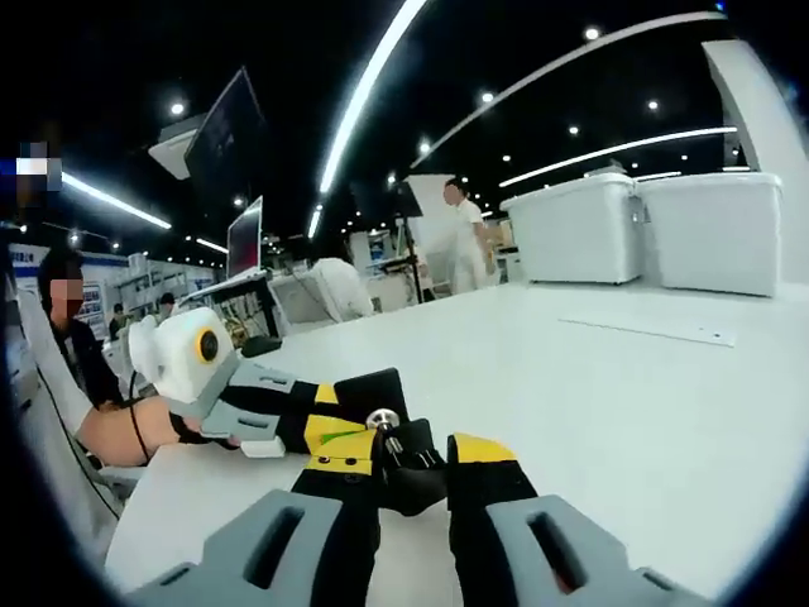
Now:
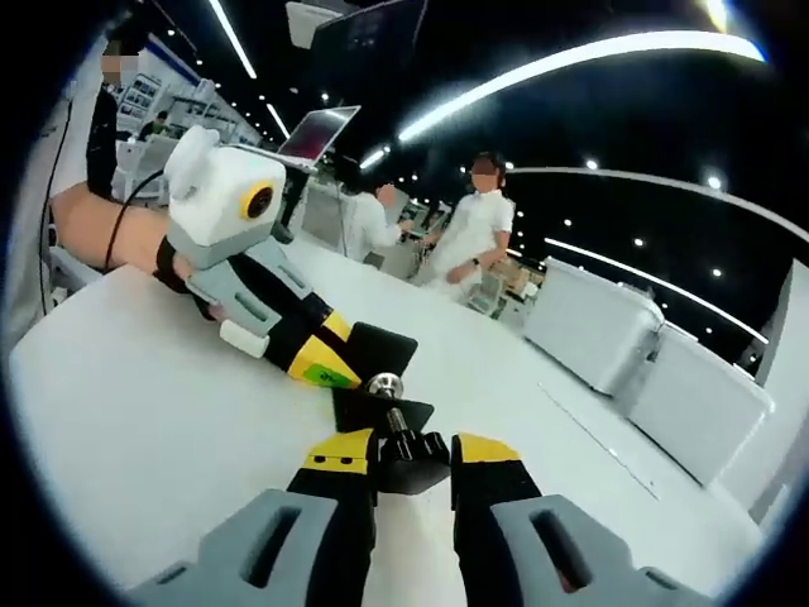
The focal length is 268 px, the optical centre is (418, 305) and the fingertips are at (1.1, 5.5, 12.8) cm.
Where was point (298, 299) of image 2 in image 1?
[287, 393]
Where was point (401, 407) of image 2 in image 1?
[396, 434]
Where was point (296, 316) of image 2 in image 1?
[292, 408]
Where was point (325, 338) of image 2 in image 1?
[322, 411]
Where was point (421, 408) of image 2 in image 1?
[416, 426]
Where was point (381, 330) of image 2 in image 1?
[356, 379]
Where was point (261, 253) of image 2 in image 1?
[241, 377]
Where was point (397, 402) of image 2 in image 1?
[393, 431]
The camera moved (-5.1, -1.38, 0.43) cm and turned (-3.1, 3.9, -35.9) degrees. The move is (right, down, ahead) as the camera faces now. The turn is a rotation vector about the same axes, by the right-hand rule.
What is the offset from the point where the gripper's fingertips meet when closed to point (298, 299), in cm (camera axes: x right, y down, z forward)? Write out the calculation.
Same point in image 1: (287, 393)
Lens distortion: too large to triangulate
Depth by eye: about 17.5 cm
Right of the camera: about -8.4 cm
Down from the camera: about -0.4 cm
From the fingertips = (right, down, depth) - fingertips = (-8.4, -0.4, 17.5) - (1.1, 5.5, 12.8) = (-9.5, -5.9, 4.7) cm
Between the fingers? no
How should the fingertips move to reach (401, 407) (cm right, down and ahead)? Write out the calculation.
Same point in image 1: (396, 434)
Lens distortion: too large to triangulate
Depth by eye: about 13.8 cm
Right of the camera: about -0.9 cm
Down from the camera: about 5.6 cm
From the fingertips = (right, down, depth) - fingertips = (-0.9, 5.6, 13.8) - (1.1, 5.5, 12.8) = (-2.0, 0.1, 1.0) cm
Between the fingers? maybe
